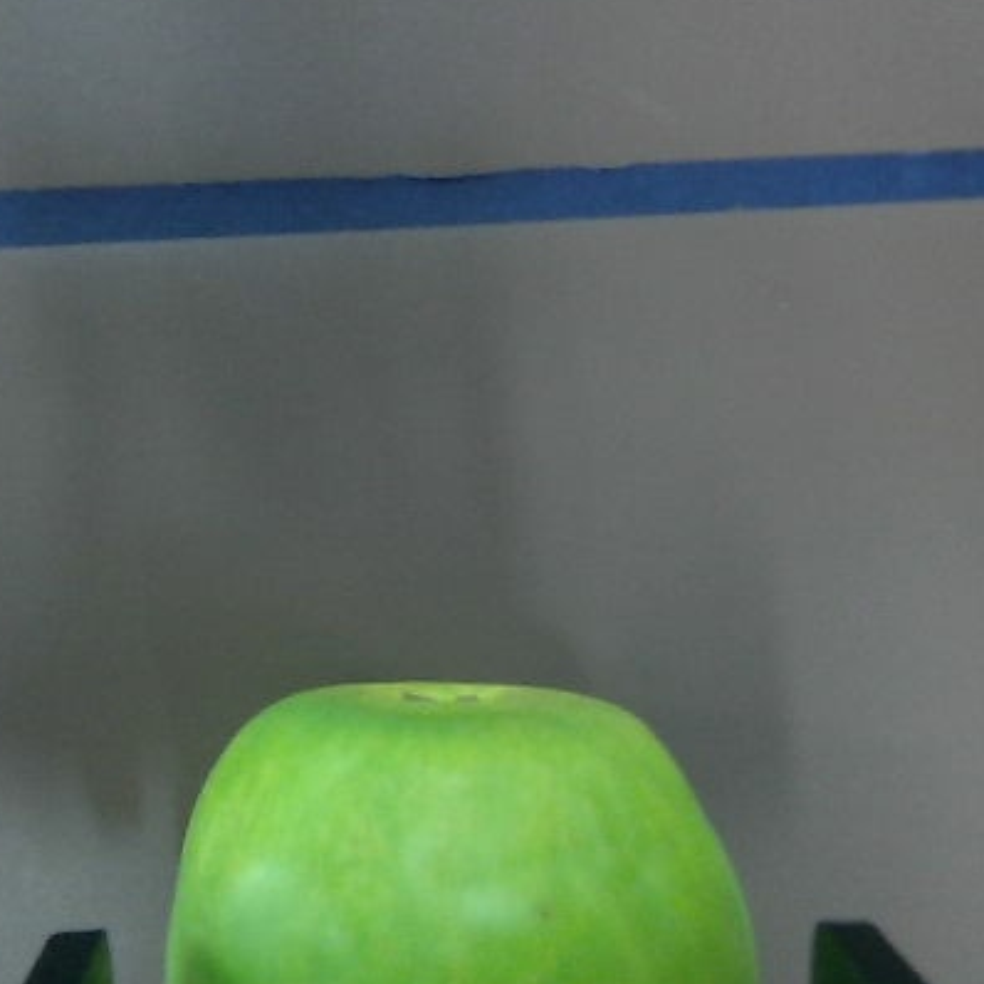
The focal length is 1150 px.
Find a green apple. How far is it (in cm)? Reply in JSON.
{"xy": [461, 913], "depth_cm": 14.5}
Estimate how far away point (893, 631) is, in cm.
21.8
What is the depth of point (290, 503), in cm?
20.1
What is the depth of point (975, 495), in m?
0.22
